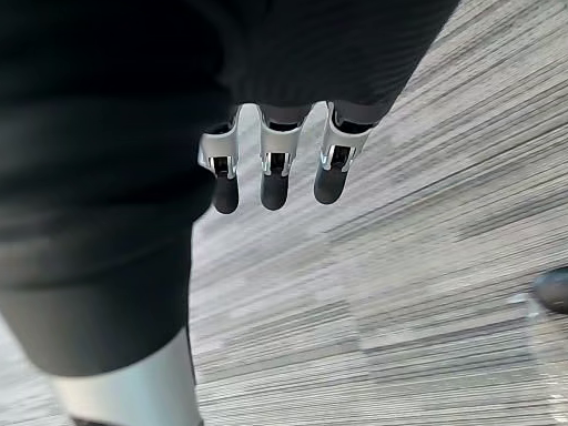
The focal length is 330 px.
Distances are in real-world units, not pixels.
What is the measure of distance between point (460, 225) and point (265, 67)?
0.606 meters

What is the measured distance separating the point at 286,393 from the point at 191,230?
2.639ft

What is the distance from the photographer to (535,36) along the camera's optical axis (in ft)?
1.867

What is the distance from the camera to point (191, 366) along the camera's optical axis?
2.58 inches

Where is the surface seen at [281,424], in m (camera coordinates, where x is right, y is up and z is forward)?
(-0.005, -0.491, 0.751)

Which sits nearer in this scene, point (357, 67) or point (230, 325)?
point (357, 67)

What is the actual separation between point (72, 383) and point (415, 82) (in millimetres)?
736

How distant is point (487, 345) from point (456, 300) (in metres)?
0.080

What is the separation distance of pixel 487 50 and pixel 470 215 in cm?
27.4

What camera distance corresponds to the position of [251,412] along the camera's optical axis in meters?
0.807

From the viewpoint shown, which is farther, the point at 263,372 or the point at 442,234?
the point at 263,372

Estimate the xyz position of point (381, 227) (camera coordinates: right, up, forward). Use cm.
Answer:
(18.7, -3.0, 67.0)

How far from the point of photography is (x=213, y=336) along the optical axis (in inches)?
35.87

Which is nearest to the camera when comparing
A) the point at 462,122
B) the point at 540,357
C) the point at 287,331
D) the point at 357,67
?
the point at 357,67

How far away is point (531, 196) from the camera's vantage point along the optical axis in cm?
54.8

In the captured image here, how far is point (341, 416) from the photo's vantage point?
0.672 m

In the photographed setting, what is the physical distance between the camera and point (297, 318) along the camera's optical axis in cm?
75.8

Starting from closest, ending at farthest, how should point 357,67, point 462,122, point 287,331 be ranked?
point 357,67
point 462,122
point 287,331

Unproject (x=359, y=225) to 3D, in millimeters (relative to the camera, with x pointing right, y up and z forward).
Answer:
(153, -27, 696)

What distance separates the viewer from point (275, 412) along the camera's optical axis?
764 mm

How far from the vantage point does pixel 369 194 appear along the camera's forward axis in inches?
27.29

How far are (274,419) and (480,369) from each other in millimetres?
462
